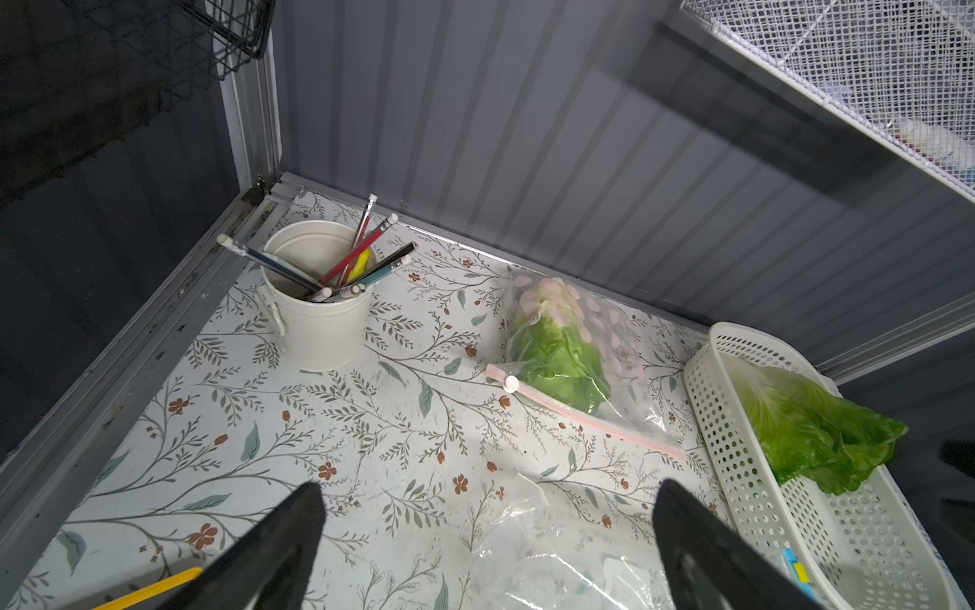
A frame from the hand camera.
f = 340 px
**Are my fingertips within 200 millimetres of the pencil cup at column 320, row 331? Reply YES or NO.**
NO

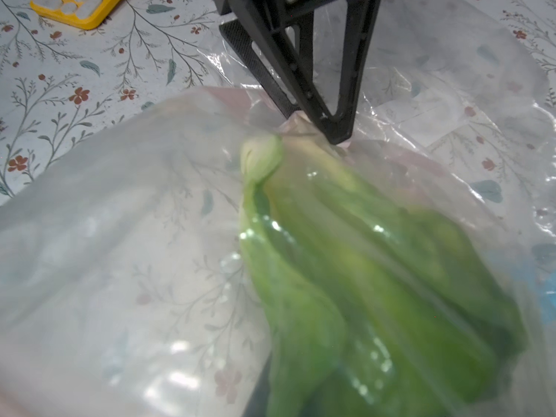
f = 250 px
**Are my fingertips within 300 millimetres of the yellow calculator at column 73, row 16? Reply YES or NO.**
NO

